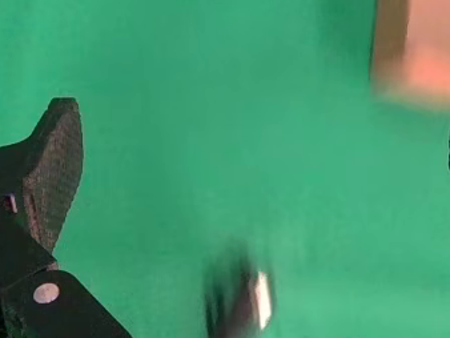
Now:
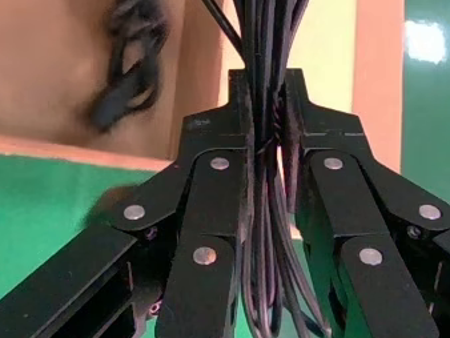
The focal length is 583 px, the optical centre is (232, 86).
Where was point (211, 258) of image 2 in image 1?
on the gripper
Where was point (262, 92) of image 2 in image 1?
moved
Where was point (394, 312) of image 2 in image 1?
on the gripper
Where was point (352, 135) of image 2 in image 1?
on the gripper
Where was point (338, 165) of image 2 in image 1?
on the gripper
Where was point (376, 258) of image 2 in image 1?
on the gripper
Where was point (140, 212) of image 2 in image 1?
on the gripper
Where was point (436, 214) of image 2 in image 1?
on the gripper
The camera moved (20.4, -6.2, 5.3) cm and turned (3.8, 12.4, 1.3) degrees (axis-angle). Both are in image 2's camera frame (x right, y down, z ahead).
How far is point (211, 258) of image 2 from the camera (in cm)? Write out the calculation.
Same point in image 1: it moves with the camera, so can't triangulate
Depth by eye ≈ 8.7 cm
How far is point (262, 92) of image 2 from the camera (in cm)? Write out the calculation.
Same point in image 1: it moved, so can't triangulate
Depth by eye ≈ 14.5 cm
